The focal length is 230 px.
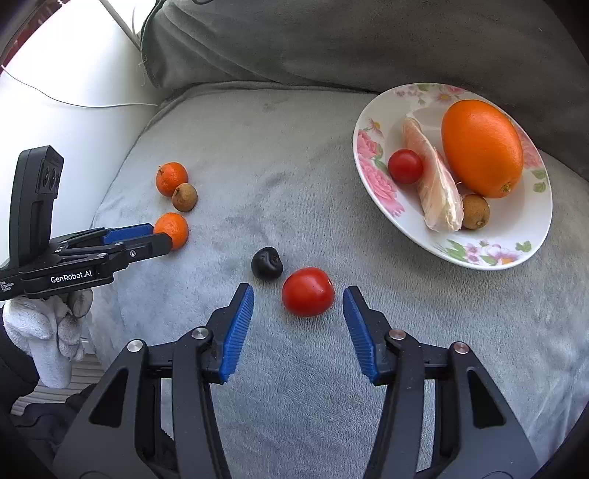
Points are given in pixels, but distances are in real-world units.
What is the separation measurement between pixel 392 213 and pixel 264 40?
0.240 metres

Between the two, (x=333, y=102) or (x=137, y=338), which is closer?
(x=137, y=338)

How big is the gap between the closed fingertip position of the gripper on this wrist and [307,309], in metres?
0.011

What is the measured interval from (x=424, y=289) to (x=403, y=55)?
0.207 meters

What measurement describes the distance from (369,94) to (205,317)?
0.278m

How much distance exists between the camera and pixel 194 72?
0.914 feet

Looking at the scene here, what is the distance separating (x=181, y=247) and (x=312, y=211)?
131 millimetres

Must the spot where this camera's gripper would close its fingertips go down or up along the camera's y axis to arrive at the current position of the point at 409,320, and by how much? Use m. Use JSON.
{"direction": "down", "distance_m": 0.020}

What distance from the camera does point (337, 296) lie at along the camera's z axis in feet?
0.480

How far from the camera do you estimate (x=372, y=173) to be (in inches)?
5.69

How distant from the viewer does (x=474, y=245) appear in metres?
0.110

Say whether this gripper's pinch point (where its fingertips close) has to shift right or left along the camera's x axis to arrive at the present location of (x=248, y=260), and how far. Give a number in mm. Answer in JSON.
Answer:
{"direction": "left", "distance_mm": 39}

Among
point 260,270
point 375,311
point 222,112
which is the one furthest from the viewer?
point 222,112

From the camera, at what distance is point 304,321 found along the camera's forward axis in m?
0.145

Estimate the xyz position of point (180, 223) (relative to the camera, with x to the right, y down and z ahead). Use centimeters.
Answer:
(-10.8, -0.9, 19.4)

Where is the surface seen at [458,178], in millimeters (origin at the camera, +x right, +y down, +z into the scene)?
(115, -39, 128)

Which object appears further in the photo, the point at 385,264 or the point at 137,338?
the point at 137,338

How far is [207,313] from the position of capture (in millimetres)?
166

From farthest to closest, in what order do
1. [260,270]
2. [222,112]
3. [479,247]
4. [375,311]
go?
1. [222,112]
2. [260,270]
3. [479,247]
4. [375,311]

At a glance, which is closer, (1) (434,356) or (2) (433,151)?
(1) (434,356)

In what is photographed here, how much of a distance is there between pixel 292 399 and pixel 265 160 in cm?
20.5

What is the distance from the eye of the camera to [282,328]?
14.6cm

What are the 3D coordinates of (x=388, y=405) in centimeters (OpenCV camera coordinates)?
(2.4, 4.6, 4.3)

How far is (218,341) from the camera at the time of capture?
70mm

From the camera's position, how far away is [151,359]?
5.8 cm

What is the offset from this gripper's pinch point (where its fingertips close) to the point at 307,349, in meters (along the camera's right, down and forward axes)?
(0.006, 0.041, 0.006)

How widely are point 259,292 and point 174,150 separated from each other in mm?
246
